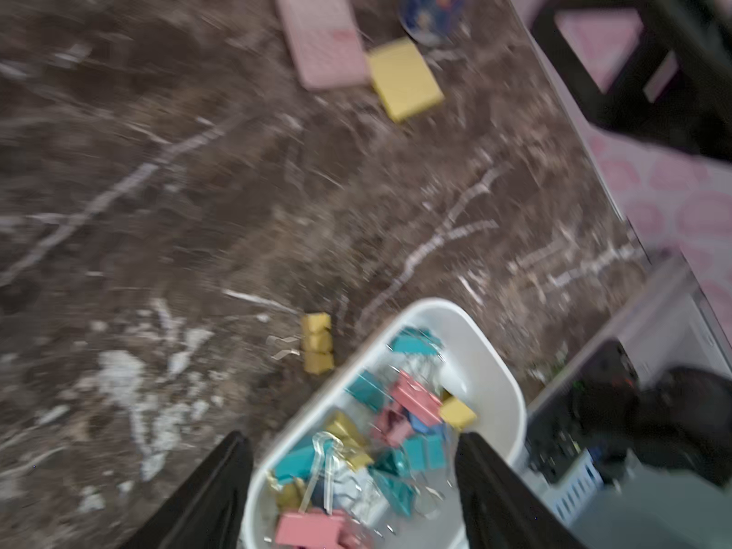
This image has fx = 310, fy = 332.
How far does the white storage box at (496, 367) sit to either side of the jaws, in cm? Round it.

right 14 centimetres

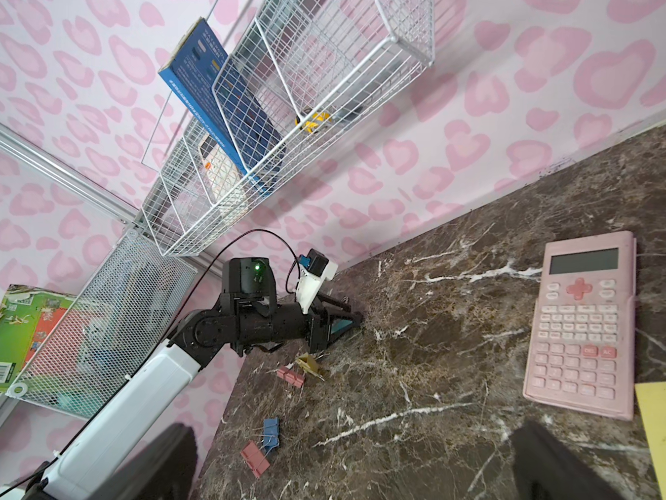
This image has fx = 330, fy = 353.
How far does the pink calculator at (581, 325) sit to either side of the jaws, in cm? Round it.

right 21 centimetres

